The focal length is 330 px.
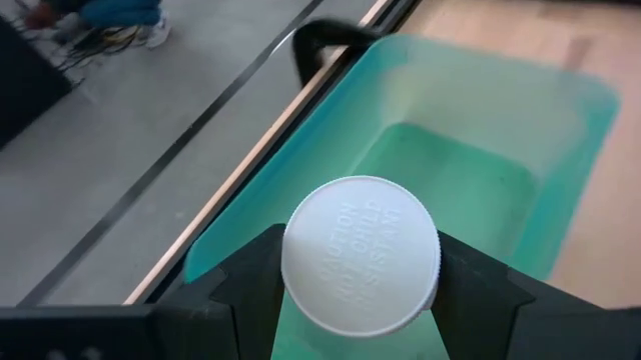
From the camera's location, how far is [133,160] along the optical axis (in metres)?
1.509

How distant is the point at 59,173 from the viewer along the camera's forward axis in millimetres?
1561

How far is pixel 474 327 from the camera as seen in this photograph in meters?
0.073

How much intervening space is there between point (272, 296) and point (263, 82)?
5.473 feet

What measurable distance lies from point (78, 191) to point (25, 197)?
0.955 ft

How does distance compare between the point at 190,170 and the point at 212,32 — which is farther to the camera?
the point at 212,32

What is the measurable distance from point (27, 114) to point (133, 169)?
902 mm

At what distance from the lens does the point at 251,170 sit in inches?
9.13

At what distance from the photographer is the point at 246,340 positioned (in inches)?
2.68

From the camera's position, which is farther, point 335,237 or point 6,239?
point 6,239

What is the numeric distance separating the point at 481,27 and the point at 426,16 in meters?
0.052

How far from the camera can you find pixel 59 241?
1.332 meters

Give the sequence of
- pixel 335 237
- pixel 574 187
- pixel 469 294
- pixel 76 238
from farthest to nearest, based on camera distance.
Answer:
pixel 76 238 → pixel 574 187 → pixel 335 237 → pixel 469 294

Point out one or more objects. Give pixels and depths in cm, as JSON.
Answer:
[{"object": "teal bin", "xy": [471, 150], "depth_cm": 21.9}]

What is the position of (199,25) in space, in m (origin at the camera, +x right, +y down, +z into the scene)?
(-0.799, -1.020, 2.082)

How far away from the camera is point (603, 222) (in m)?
0.178

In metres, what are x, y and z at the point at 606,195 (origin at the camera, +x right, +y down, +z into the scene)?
(0.164, 0.007, 0.186)

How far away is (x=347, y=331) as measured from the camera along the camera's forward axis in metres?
0.086
